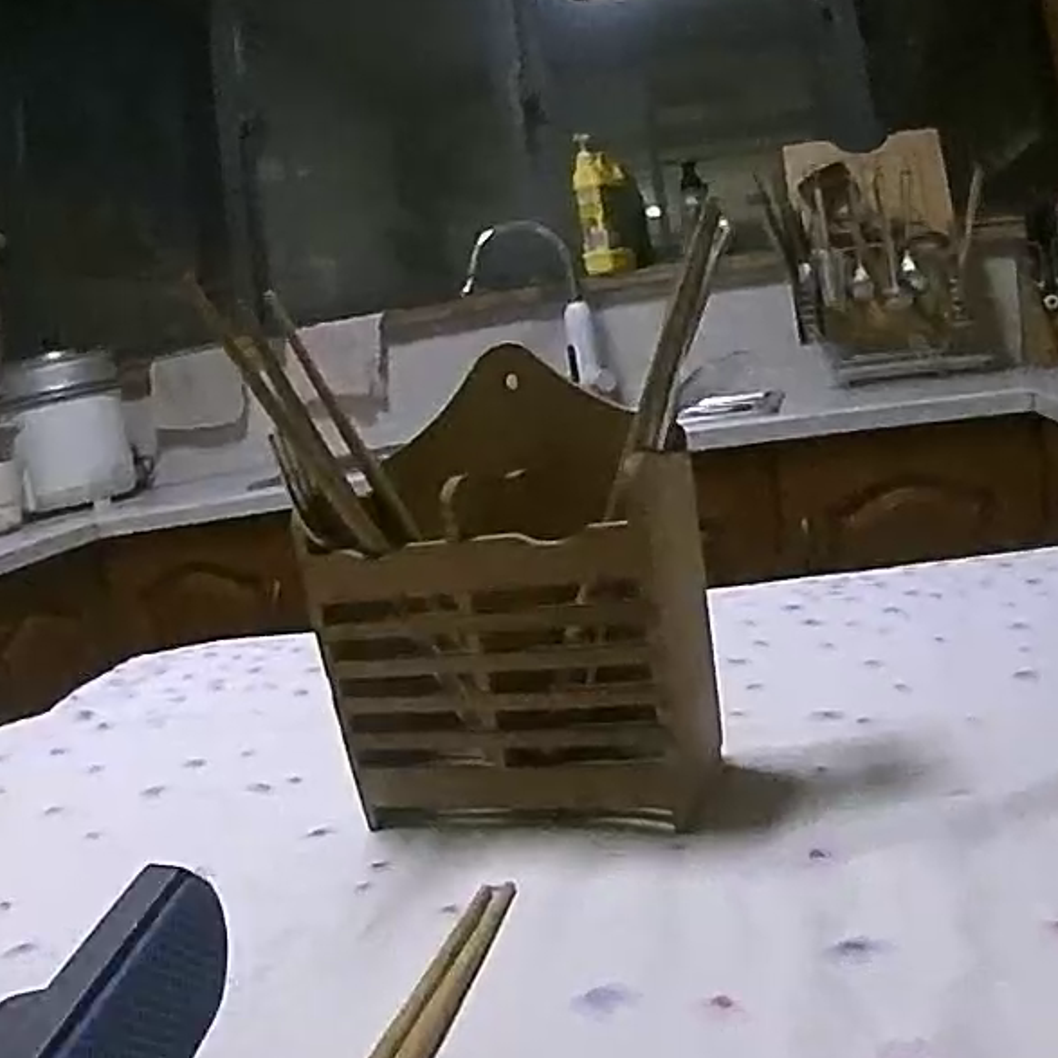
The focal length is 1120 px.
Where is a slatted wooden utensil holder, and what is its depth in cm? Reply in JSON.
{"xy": [530, 664], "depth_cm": 40.8}
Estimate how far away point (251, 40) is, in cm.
216.6
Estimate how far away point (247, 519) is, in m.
1.573
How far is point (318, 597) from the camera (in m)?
0.426
